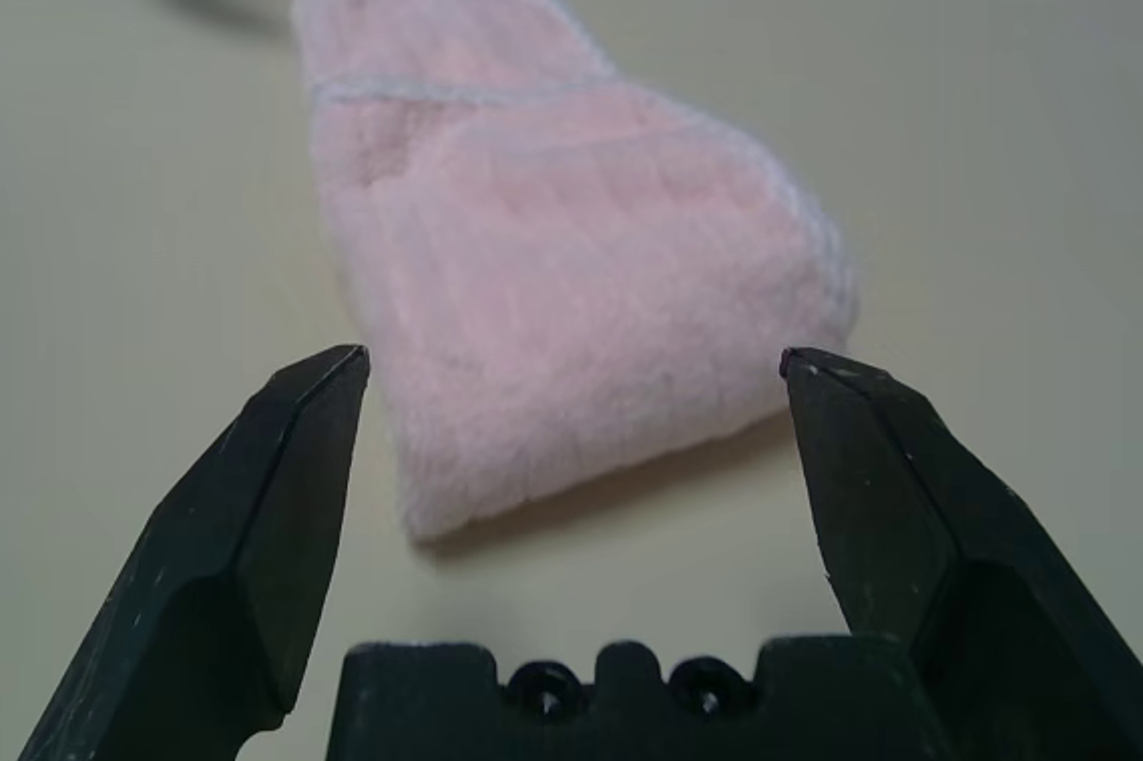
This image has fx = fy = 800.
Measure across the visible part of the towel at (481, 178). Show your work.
True size ≈ 10.9 cm
Edge pixels: (327, 219), (709, 118)
Size in pixels = √((709 - 327)² + (219 - 118)²) = 395 px
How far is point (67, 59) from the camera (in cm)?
29.9
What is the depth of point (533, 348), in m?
0.18
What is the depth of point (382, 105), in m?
0.24
